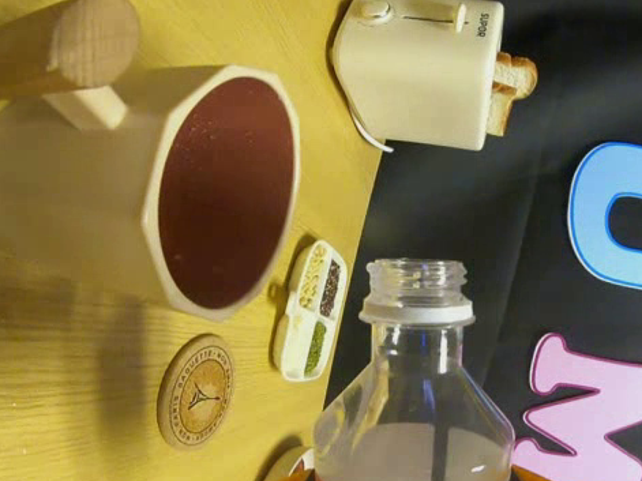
1. For this image, determine the depth of the large white cup at column 135, row 188. Reply in plain English.
Somewhere near 0.092 m.
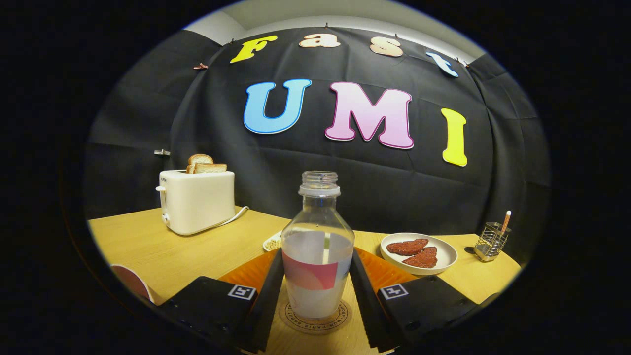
2. For this image, determine the depth of the white toaster at column 197, row 199. Reply in plain English.
Somewhere near 0.304 m.
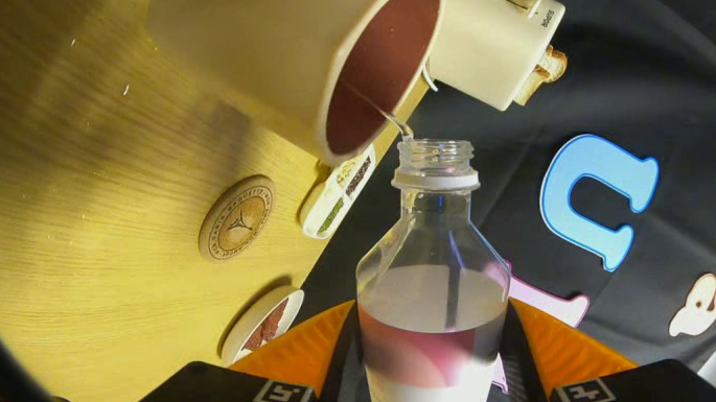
3. For this image, determine the depth of the small flat packet at column 338, row 192. Reply in plain English.
Somewhere near 0.429 m.
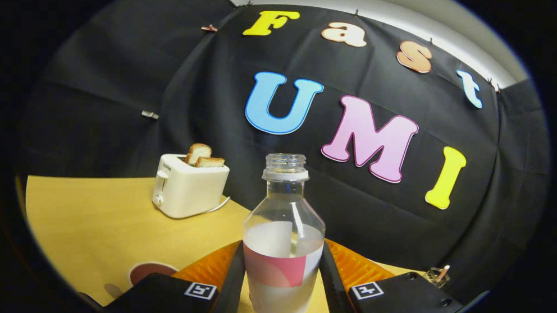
4. For this image, determine the depth of point column 153, row 226. Reply in plain English.
Somewhere near 0.338 m.
